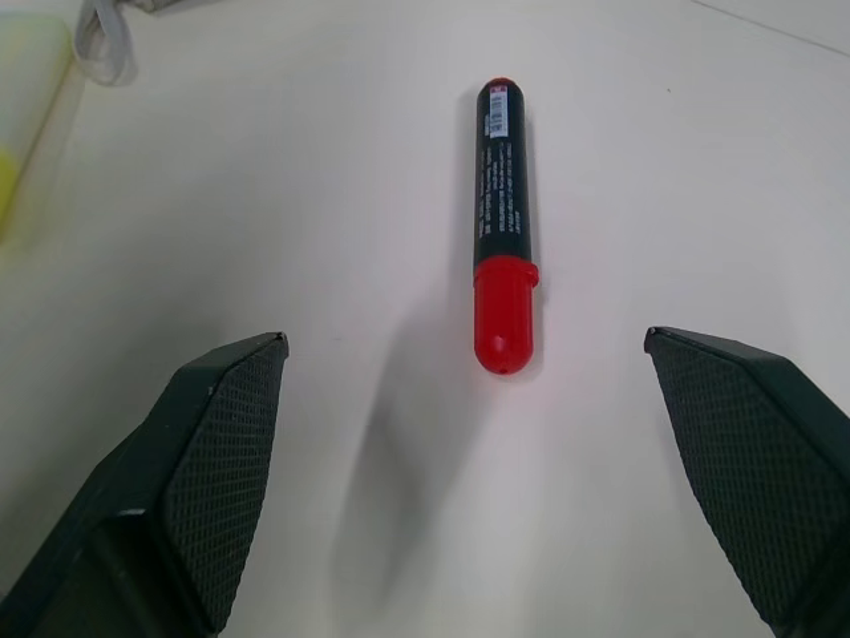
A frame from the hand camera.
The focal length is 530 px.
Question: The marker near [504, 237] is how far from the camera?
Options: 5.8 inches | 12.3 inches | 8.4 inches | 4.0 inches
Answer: 5.8 inches

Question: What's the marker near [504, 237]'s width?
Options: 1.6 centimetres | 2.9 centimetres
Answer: 1.6 centimetres

